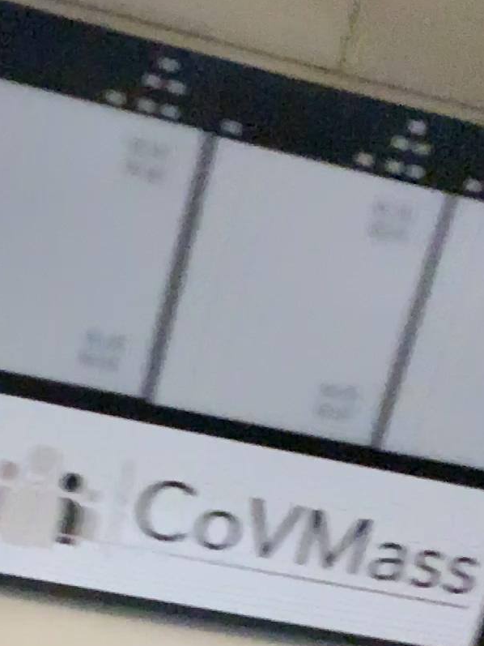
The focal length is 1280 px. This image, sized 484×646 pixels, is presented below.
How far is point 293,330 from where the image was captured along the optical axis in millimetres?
1180

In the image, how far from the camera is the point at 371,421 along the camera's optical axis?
1.21m

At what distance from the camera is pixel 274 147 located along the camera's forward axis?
1.14 metres

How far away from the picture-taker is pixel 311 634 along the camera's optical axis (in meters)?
1.26

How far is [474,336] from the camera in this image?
3.99ft

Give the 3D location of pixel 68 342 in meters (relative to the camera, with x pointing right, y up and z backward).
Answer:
(-0.15, -0.02, -1.14)

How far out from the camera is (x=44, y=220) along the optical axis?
1.12m

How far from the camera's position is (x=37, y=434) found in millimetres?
1142

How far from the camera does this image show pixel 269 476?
1.20 metres

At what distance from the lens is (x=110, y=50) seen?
42.7 inches
